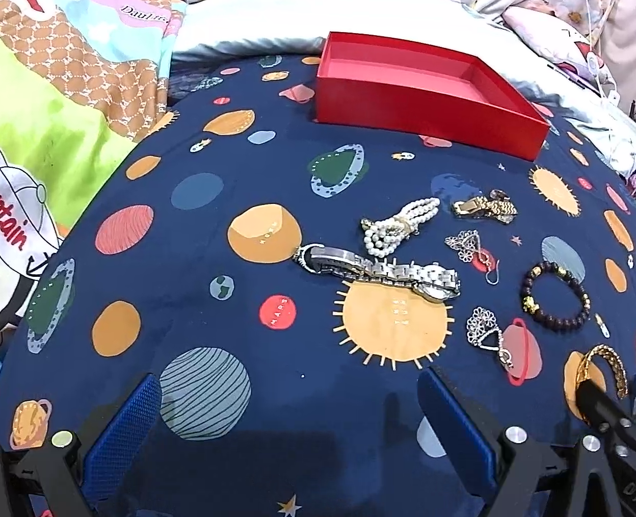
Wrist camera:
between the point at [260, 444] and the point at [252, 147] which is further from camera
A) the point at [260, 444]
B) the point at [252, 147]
B)

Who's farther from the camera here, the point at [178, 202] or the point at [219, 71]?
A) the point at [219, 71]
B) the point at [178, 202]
A)

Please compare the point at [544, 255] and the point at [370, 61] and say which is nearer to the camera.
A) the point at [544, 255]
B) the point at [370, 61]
A)

